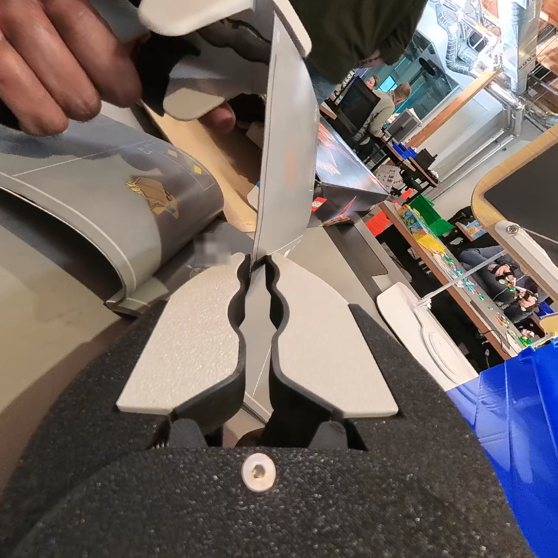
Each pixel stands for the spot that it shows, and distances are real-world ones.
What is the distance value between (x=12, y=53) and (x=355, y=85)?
410.8 centimetres

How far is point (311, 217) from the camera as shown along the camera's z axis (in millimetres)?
360

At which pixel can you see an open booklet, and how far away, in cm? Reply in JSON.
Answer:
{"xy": [104, 185], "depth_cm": 14.9}

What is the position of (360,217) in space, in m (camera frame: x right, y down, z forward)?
(0.135, -0.103, 0.487)

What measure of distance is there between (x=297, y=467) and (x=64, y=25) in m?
0.185

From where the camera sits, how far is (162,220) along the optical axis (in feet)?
0.543

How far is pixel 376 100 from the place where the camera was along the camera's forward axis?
3270 millimetres

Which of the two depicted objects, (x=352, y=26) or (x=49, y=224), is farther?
(x=352, y=26)

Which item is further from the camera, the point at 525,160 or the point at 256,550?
the point at 525,160

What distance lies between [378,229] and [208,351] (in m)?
3.037

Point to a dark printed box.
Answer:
(342, 171)

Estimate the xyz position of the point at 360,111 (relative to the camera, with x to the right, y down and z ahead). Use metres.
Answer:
(0.960, -2.015, 3.462)

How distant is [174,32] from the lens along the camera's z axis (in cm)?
10.8

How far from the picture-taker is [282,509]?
0.152 feet

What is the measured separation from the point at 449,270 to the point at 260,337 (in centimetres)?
168.3

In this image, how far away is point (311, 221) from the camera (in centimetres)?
37.3

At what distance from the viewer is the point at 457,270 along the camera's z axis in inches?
69.83

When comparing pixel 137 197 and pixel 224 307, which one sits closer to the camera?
pixel 224 307

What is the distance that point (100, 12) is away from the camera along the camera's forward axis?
0.130m
